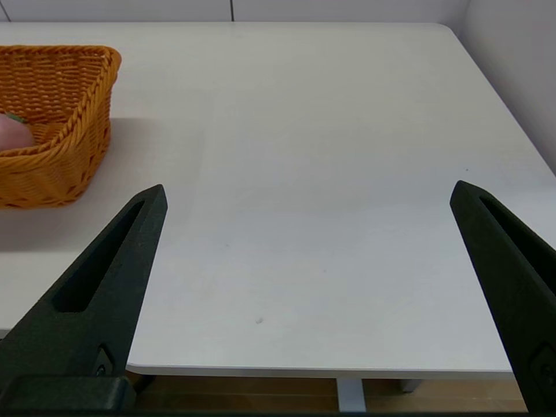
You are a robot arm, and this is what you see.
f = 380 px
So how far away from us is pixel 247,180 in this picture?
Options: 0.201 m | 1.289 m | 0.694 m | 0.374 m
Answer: 0.374 m
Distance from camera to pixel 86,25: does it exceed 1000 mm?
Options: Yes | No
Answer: No
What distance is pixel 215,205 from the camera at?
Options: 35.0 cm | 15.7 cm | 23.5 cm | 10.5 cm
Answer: 35.0 cm
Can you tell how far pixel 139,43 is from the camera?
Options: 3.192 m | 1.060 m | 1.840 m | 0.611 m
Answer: 0.611 m
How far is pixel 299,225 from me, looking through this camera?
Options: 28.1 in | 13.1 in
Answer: 13.1 in
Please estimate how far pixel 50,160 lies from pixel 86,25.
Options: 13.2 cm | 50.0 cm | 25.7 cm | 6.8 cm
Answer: 50.0 cm
